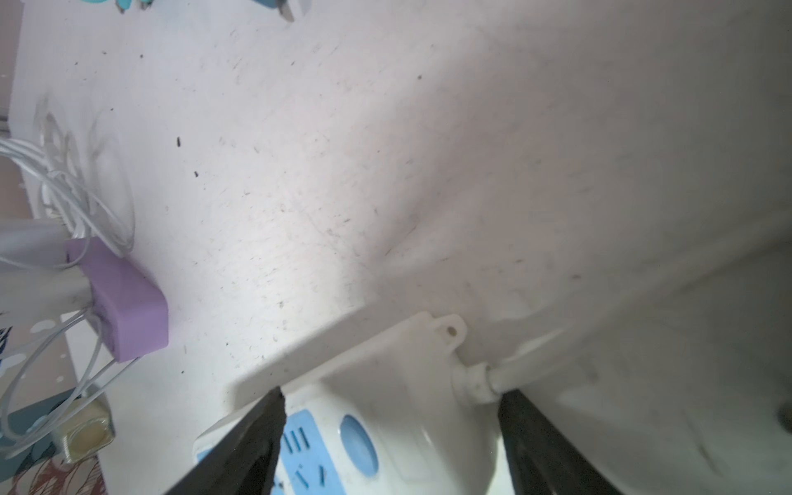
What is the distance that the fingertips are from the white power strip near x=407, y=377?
~1.5 centimetres
